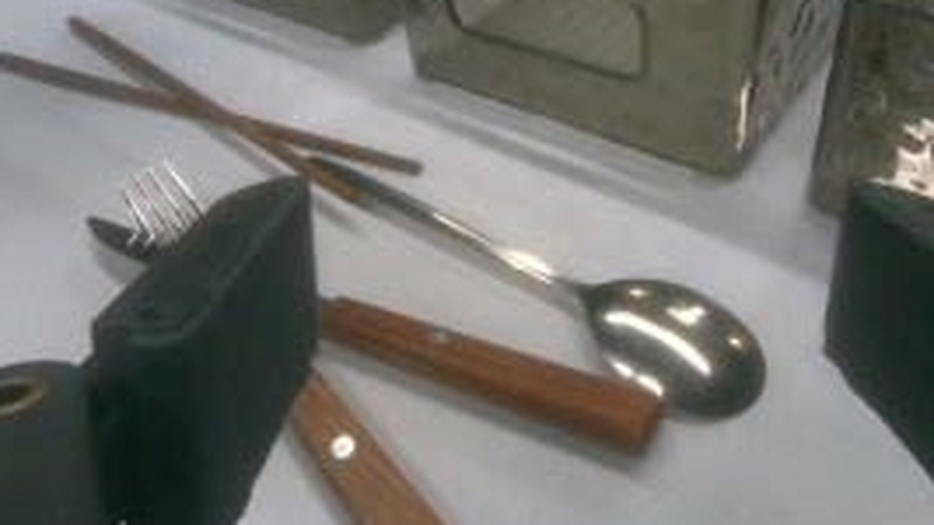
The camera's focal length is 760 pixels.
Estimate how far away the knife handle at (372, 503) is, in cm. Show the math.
Physical size ~ 1.4 cm
Endpoints: (353, 520), (404, 477)
Size in pixels = sqrt((404 - 353)**2 + (520 - 477)**2) = 67 px
Distance = focal length * physical size / size in pixels = 760 * 1.4 / 67 = 15.9 cm
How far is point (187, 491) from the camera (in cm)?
6.7
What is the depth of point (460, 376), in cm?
19.9
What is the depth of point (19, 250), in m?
0.272
